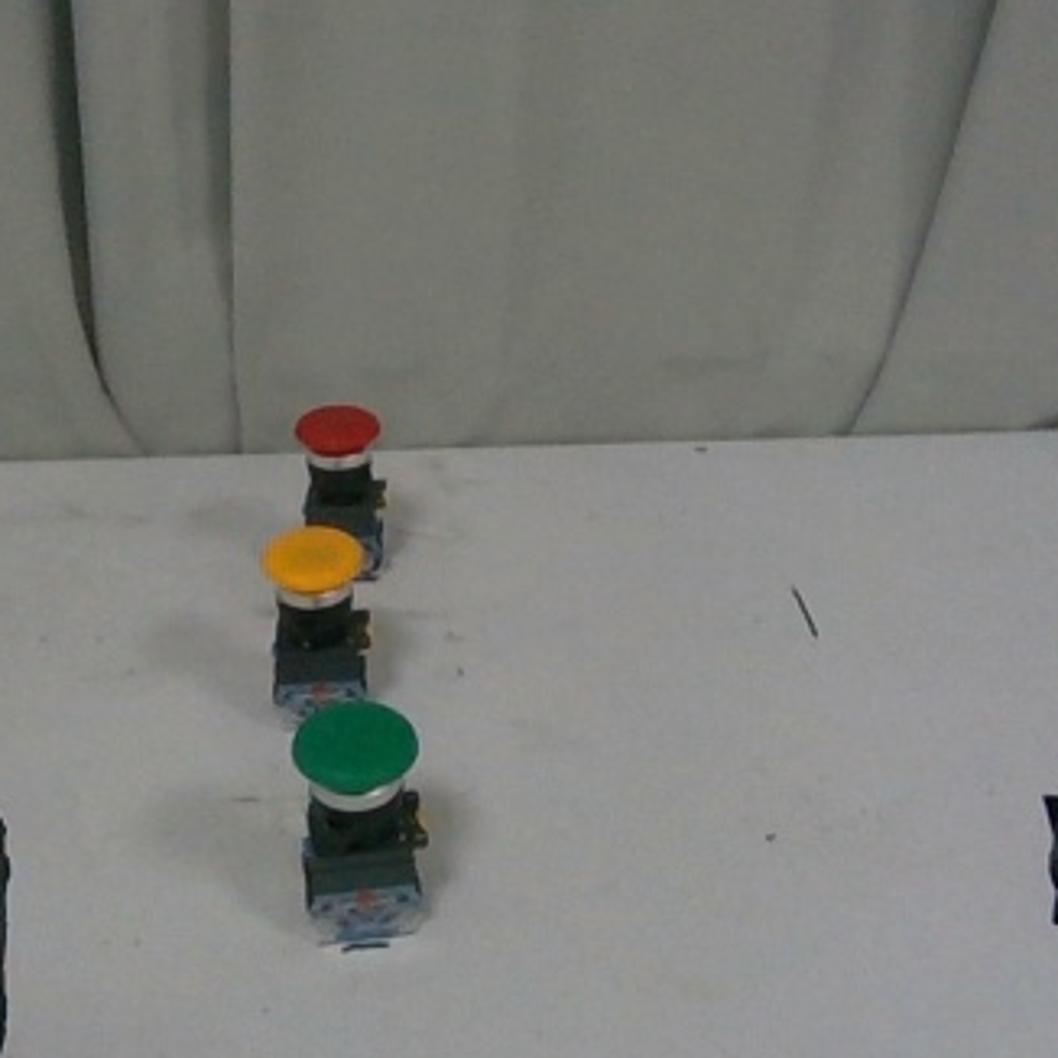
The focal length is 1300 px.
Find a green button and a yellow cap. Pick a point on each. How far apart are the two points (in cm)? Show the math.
Green button: at (352, 748), depth ≈ 39.3 cm
Yellow cap: at (306, 563), depth ≈ 48.3 cm
Difference in the image plane ≈ 5.7 cm
Depth difference = 48.3 - 39.3 = 9.0 cm
Straight-line distance = sqrt(difference in the image plane^2 + depth difference^2) = sqrt(5.7^2 + 9.0^2) = 10.7 cm
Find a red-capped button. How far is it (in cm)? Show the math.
Position in the image: (335, 433)
Edges: (296, 431), (378, 431)
Span in pixels = 378 - 296 = 82 px
Real span ≈ 3.6 cm
Depth = focal length * real span / span in pixels = 1300 * 3.6 / 82 = 57.1 cm
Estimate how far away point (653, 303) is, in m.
0.654
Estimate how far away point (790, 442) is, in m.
0.709
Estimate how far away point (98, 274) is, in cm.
63.8
